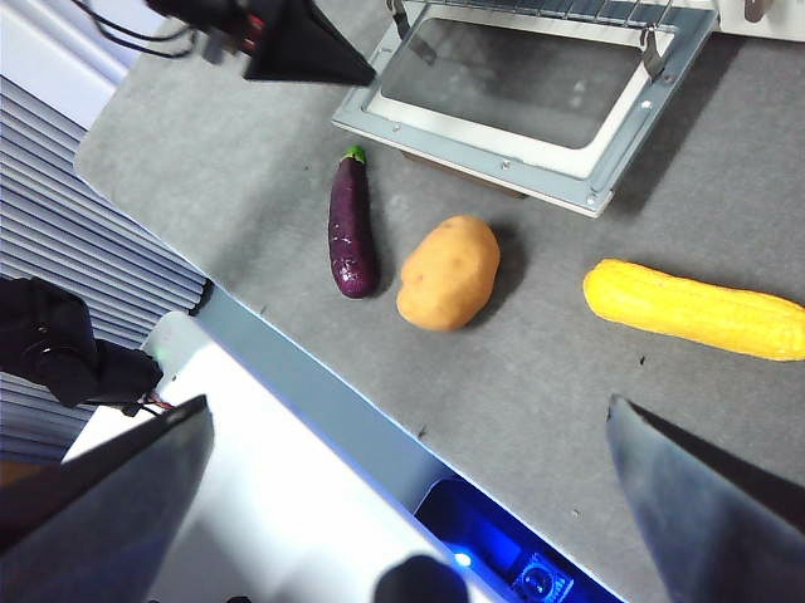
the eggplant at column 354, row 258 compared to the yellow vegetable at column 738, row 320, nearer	the yellow vegetable
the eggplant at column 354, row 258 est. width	35 millimeters
